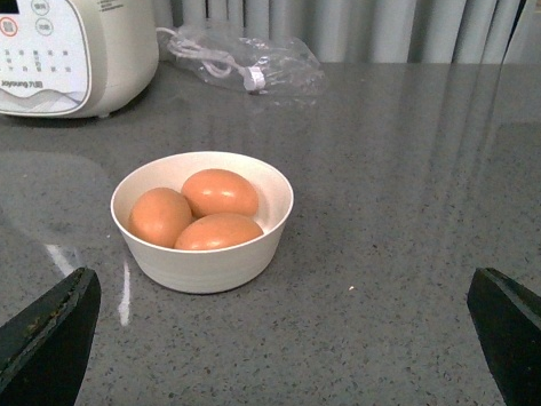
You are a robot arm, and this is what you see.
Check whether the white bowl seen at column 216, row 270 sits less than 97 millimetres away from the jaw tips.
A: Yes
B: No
B
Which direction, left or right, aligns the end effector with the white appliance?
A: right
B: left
B
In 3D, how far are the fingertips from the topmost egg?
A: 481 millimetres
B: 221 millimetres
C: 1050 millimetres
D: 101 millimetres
B
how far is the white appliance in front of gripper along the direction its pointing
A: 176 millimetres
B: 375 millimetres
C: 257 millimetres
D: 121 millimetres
B
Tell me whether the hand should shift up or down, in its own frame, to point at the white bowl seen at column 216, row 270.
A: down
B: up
A
